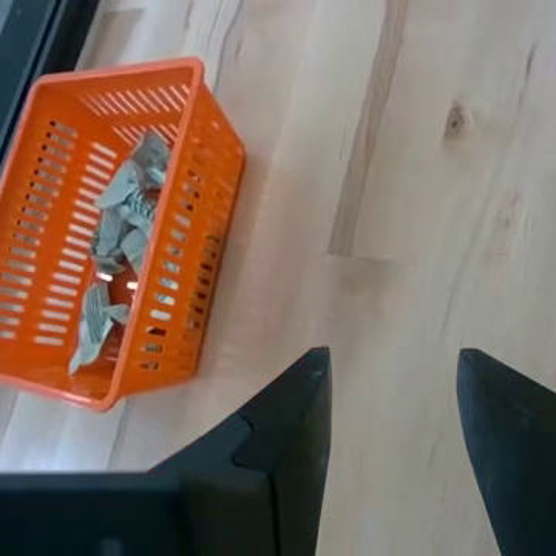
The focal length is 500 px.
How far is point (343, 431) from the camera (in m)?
0.208
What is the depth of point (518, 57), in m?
0.220
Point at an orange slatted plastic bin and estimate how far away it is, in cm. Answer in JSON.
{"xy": [54, 238], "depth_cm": 26.6}
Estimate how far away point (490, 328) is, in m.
0.196
